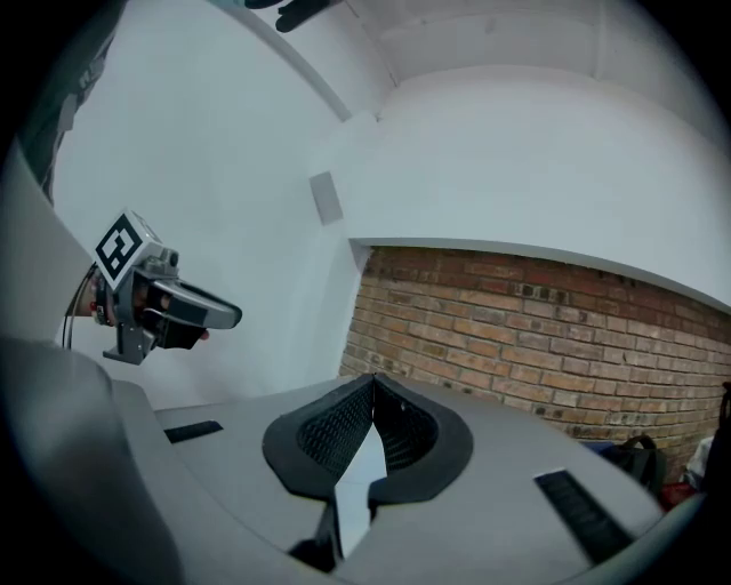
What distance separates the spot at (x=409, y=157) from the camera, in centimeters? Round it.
72 cm.
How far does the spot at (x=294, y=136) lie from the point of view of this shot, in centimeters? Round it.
60 cm.
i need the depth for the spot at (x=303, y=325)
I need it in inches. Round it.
29 in.
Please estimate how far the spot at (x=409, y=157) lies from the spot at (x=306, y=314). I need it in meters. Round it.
0.91 m.
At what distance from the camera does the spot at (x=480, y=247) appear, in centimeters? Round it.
55 cm.
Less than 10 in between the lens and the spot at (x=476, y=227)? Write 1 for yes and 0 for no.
0
